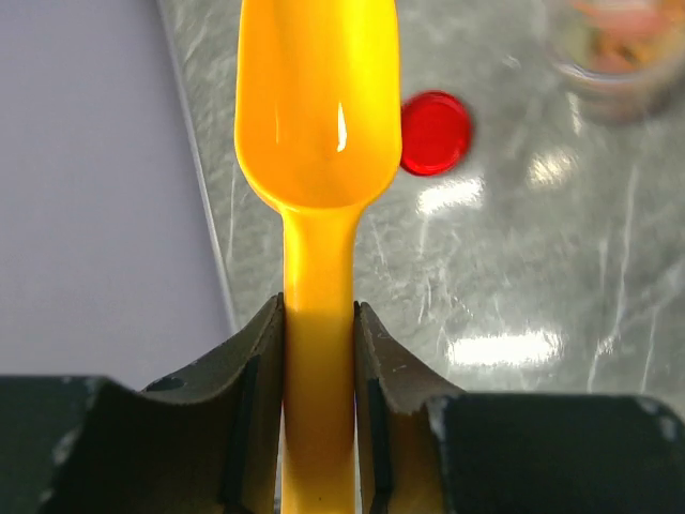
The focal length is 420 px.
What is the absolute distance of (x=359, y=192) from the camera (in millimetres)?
132

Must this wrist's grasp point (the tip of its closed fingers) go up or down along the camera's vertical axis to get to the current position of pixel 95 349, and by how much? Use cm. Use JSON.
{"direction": "down", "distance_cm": 6.6}

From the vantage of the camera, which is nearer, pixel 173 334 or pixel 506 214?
pixel 506 214

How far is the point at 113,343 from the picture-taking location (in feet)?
1.323

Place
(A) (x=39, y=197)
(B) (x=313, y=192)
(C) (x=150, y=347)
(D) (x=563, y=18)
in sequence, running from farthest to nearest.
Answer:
(C) (x=150, y=347) > (A) (x=39, y=197) > (D) (x=563, y=18) > (B) (x=313, y=192)

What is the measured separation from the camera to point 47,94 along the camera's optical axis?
0.393m

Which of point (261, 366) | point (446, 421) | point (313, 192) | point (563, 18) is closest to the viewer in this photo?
point (446, 421)

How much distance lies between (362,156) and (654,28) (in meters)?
0.243

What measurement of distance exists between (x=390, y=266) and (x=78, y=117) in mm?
342

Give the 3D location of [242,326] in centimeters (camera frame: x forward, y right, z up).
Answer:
(47.3, -11.1, -7.5)

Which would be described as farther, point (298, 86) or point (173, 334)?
point (173, 334)

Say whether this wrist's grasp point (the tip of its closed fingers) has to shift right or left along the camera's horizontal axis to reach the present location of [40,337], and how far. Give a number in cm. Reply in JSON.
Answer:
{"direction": "left", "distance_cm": 25.0}

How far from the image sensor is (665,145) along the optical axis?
25.7 centimetres

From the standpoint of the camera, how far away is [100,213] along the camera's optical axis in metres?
0.415

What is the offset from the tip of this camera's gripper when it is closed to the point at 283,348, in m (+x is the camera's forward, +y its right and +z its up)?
(-0.030, -0.011, -0.008)

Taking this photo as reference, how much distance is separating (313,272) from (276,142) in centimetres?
4.6

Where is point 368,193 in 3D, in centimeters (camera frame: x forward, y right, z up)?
(13.1, 0.9, 2.1)

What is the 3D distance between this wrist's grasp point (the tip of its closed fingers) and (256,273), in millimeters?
312

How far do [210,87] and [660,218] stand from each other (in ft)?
1.387

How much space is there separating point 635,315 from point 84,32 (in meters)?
0.564

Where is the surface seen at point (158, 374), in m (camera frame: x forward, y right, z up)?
(0.436, -0.190, -0.120)

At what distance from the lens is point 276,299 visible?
143 mm

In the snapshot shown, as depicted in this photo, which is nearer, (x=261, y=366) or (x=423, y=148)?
(x=261, y=366)

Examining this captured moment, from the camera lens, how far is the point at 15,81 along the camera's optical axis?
1.224 ft

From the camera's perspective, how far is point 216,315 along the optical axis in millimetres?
509

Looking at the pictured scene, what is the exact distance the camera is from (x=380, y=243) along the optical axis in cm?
36.8

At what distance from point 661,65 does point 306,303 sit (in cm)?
27.6
